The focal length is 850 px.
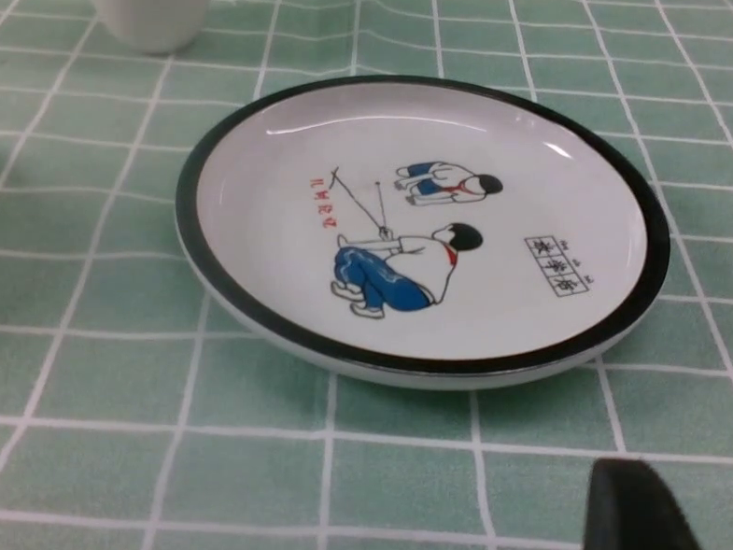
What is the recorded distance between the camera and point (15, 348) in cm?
29.7

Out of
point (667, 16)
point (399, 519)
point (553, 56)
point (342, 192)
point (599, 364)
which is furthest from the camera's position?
point (667, 16)

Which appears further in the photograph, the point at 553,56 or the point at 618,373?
the point at 553,56

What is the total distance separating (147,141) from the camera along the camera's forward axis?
39.5 cm

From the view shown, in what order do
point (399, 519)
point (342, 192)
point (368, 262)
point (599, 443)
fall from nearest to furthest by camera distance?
point (399, 519)
point (599, 443)
point (368, 262)
point (342, 192)

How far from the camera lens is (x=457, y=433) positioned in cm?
28.1

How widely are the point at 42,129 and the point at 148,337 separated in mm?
145

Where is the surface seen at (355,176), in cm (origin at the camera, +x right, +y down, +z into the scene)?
(-0.5, -4.4, 37.9)

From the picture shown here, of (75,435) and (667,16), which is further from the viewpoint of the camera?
(667,16)

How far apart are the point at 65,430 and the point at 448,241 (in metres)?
0.16

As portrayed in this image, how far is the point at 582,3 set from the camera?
21.17 inches

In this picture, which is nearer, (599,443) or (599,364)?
(599,443)

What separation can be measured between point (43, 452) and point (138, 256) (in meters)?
0.09

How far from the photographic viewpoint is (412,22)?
0.50 meters

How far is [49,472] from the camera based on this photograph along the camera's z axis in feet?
0.86

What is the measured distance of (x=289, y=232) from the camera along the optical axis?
0.35 metres

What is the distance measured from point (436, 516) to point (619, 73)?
0.31 meters

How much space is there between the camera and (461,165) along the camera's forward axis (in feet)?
1.28

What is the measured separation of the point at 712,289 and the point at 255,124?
0.677ft

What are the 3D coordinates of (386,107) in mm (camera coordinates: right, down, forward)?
(9, -79, 404)

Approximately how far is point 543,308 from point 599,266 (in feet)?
0.12

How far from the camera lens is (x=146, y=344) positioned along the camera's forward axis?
302 mm

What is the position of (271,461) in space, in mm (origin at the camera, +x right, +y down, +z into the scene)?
(-30, 59, 268)
